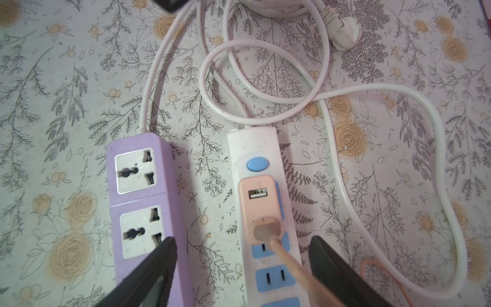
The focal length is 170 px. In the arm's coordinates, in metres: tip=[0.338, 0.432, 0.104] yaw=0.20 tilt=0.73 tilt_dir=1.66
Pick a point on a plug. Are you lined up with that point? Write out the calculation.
Plug: at (345, 31)
Going straight down, the gripper lands at: (232, 224)
Gap right in the picture ≈ 0.131 m
Gap up in the picture ≈ 0.205 m
Picture right, in the arm's axes = (cos(yaw), sin(yaw)) = (cos(0.20), sin(0.20)) = (0.980, 0.199)
Picture up, in the arm's axes = (-sin(yaw), cos(yaw)) = (-0.199, 0.980)
Move = gap right * picture right + gap up * picture up = 0.131 * (0.980, 0.199) + 0.205 * (-0.199, 0.980) = (0.088, 0.227) m
Target = tip + move = (0.338, 0.432) + (0.088, 0.227) = (0.426, 0.659) m
Distance to move = sqrt(0.088^2 + 0.227^2) = 0.243 m
Lined up (within 0.02 m)? 0.243 >= 0.02, so no
